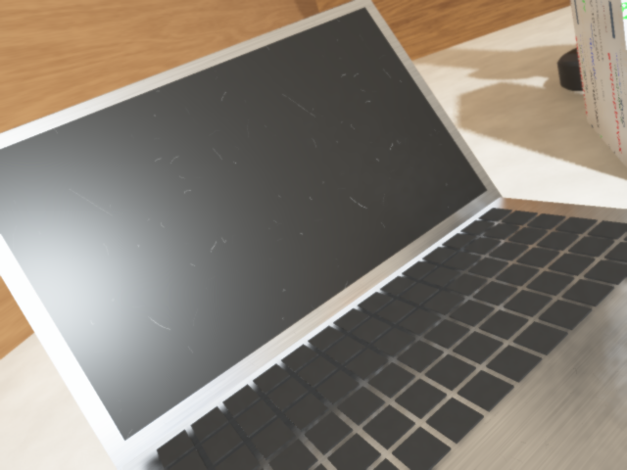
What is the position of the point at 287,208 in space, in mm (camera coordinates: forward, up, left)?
(291, 17, 16)

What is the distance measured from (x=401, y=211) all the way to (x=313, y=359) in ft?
0.40

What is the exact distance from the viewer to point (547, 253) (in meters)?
0.26

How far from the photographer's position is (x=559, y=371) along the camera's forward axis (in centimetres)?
18.6

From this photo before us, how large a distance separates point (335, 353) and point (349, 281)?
0.186 ft

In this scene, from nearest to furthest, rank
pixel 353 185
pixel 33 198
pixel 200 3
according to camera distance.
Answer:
pixel 33 198
pixel 353 185
pixel 200 3

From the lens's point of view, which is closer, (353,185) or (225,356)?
(225,356)

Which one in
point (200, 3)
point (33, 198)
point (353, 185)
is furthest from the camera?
point (200, 3)

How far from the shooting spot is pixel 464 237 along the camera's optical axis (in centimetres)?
30.8

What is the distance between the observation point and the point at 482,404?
18.4 centimetres

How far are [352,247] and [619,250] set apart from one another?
0.476ft

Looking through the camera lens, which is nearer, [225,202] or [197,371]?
[197,371]

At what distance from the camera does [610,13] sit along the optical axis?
0.973 feet

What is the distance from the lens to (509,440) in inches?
6.58

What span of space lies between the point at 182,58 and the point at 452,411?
76.4cm

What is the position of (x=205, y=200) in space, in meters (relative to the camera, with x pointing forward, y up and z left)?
(0.276, 0.021, 0.064)

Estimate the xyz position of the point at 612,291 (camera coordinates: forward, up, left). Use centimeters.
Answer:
(21.6, -2.6, -13.9)

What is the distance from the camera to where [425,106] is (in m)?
0.34

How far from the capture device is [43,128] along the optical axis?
258 mm

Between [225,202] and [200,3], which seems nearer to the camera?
[225,202]

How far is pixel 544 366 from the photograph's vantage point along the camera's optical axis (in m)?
0.19

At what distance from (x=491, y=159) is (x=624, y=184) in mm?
145

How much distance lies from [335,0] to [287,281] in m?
3.31
